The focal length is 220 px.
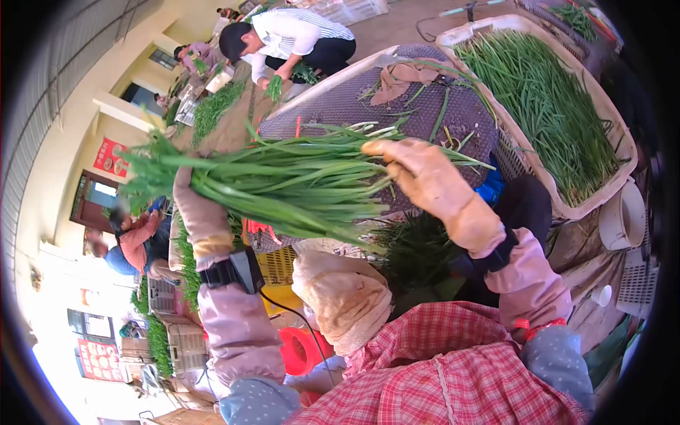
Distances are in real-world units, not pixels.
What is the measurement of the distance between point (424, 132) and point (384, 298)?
37.9cm

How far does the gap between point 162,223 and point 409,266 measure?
197.5 cm

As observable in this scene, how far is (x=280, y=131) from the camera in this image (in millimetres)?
708

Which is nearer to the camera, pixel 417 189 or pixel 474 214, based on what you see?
pixel 474 214

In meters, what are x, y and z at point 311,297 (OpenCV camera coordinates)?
(-0.045, 0.190, 0.436)

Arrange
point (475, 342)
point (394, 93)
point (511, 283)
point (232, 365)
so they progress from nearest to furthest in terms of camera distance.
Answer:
point (511, 283), point (232, 365), point (475, 342), point (394, 93)

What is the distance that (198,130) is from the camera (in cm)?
220.2

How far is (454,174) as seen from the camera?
231 millimetres

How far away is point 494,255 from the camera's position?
0.671 ft

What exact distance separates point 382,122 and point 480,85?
0.290 meters

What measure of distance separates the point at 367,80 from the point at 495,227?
1.788 feet

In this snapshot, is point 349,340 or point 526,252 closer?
point 526,252

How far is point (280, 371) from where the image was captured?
0.240 m

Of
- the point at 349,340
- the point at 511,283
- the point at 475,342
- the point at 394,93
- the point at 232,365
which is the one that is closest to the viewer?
the point at 511,283

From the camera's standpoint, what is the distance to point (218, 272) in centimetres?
26.7

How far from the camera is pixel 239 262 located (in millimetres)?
273

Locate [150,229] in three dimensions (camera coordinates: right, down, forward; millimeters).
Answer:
(-1520, 185, 1335)

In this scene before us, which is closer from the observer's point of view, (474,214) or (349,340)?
(474,214)

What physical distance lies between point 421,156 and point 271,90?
0.880m

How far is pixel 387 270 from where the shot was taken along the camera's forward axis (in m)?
0.761

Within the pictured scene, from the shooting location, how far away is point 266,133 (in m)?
0.738

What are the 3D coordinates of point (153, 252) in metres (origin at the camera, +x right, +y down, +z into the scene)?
(-1.584, 0.396, 1.414)

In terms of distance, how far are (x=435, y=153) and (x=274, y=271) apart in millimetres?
705
